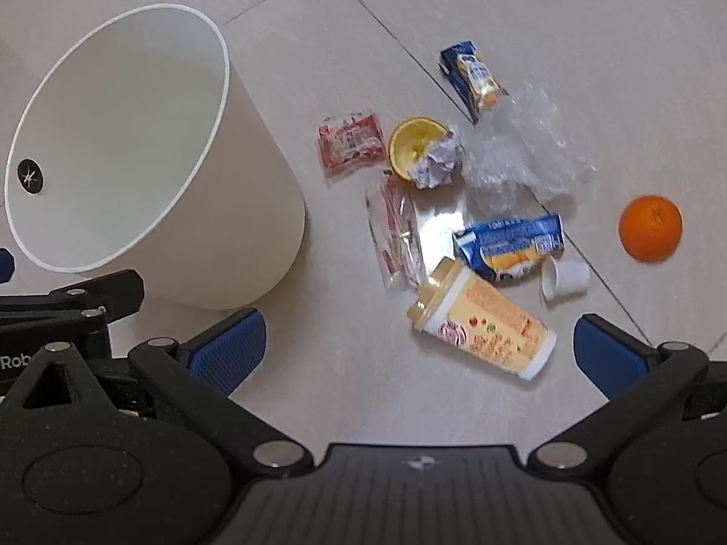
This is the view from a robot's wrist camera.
[request] Would sliding the whole orange at 650,227 leftward in the image start closing the horizontal gap to the yellow paper cup at 483,330?
[reply] yes
[request] Compared with panning left, does panning the camera right carry less or more chance of the whole orange at 650,227 blocking the middle of the view?
[reply] more
[request] An arrow in the image starts at the small white cup at 566,281 and ends at the red wrapper. Ignoring vertical movement, which way does it point, right or left?
[reply] left
[request] To slide the yellow paper cup at 483,330 away from the red wrapper, which way do I push it, left or right, from the camera's view?
[reply] right
[request] Suppose a haze effect is added that grows stronger toward the bottom of the picture; which of the red wrapper or the whole orange at 650,227 looks hazier?
[reply] the whole orange
